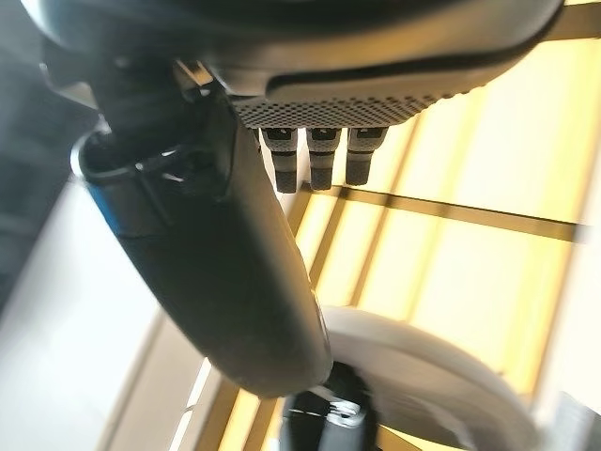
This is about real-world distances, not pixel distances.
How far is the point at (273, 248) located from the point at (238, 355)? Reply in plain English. It comes to 4.1 centimetres.
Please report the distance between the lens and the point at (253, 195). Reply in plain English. Estimated at 6.1 centimetres.
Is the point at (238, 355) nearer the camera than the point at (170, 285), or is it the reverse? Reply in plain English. Should be the point at (170, 285).
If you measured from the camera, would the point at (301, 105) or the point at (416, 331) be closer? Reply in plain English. The point at (301, 105) is closer to the camera.
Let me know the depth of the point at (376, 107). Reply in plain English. Close to 6.7 centimetres.
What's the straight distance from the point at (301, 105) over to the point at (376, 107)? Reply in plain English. ~1.8 centimetres
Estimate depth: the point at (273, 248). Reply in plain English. Depth: 6.9 centimetres.
